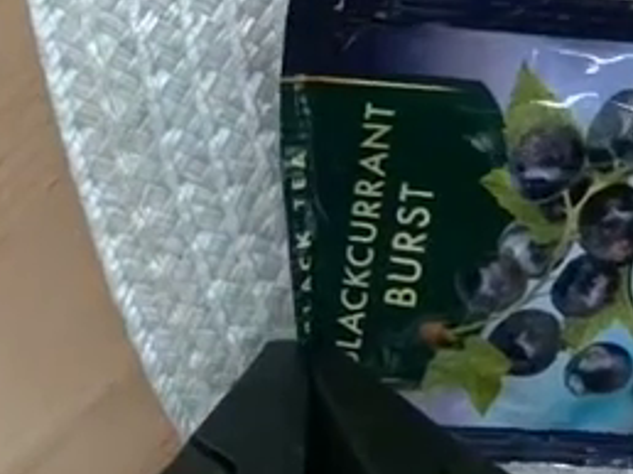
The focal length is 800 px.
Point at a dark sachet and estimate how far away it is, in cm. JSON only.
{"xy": [570, 158], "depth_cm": 9.7}
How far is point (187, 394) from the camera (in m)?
0.106
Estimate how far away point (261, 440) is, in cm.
7.4
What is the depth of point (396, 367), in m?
0.104
